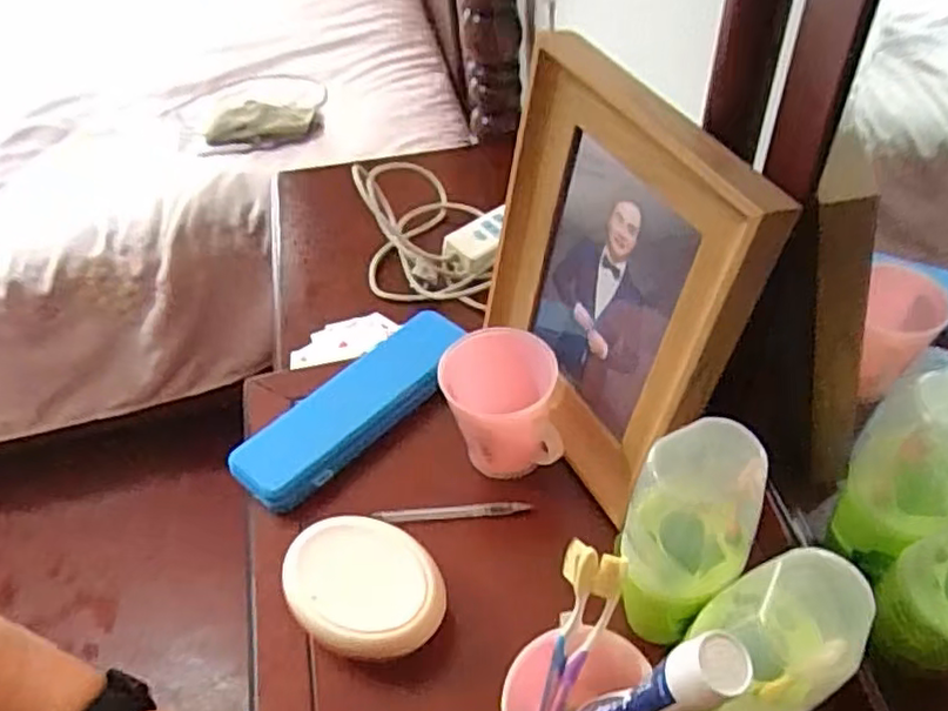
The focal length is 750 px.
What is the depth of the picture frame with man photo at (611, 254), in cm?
58.9
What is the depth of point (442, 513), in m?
0.64
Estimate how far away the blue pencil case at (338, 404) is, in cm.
68.3
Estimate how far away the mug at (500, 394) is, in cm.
64.2
